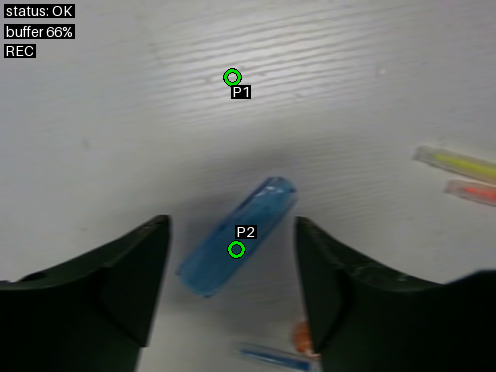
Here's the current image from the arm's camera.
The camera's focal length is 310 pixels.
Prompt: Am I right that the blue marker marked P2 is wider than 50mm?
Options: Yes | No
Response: No

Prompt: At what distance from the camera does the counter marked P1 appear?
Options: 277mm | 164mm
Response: 164mm

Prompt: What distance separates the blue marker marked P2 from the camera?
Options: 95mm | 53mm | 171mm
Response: 171mm

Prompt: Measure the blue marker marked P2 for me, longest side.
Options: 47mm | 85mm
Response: 85mm

